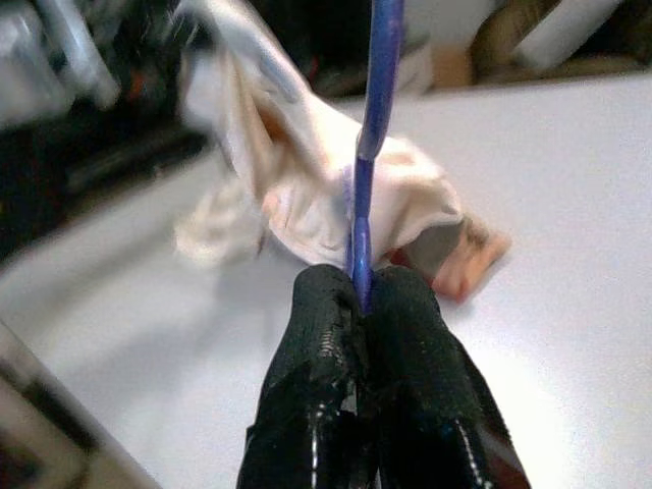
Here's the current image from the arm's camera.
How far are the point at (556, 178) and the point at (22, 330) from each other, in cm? 54.9
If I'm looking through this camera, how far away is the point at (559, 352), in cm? 23.4
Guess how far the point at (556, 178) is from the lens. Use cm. 39.2
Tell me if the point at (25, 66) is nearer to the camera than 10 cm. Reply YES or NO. NO.
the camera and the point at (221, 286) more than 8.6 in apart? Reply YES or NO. YES.
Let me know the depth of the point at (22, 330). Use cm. 41.9
